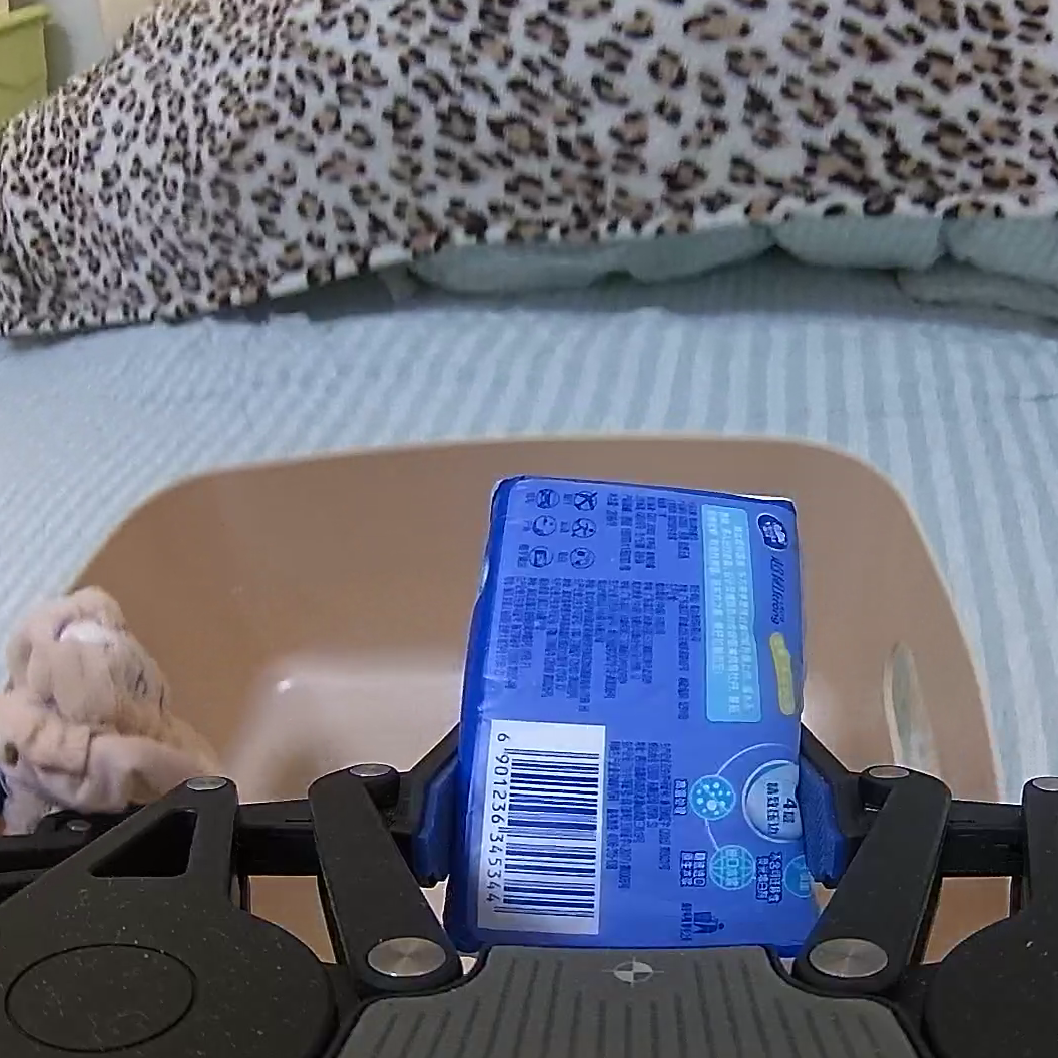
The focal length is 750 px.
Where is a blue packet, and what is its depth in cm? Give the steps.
Location: (633, 670)
Opposite edges: (461, 713), (799, 715)
Span in the image = sqrt((799 - 461)^2 + (715 - 713)^2) = 338 px
Actual span ≈ 5.3 cm
Distance = focal length * actual span / span in the image = 750 * 5.3 / 338 = 11.8 cm
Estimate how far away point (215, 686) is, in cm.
29.2
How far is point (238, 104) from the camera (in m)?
0.45
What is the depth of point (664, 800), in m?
0.11
